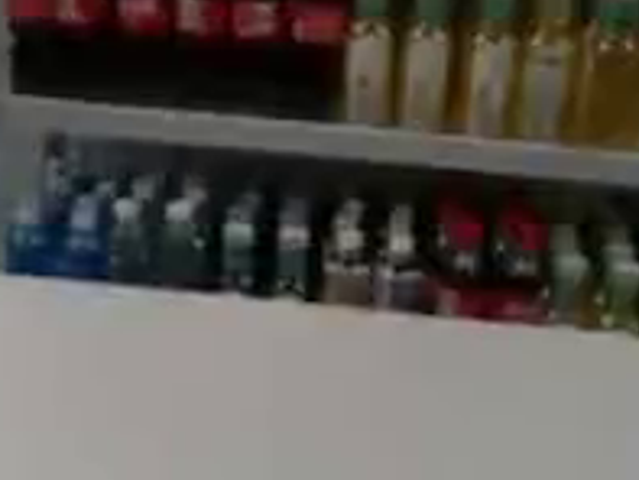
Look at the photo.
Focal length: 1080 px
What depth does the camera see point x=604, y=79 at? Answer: 4.4 feet.
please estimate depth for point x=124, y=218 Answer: 4.7 feet.
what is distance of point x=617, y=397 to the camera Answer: 1.9 feet.
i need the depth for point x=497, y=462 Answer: 1.7 feet.
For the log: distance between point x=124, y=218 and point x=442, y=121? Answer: 1.4 feet.
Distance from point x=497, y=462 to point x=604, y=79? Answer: 3.0 feet.
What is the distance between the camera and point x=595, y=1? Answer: 4.4 feet.
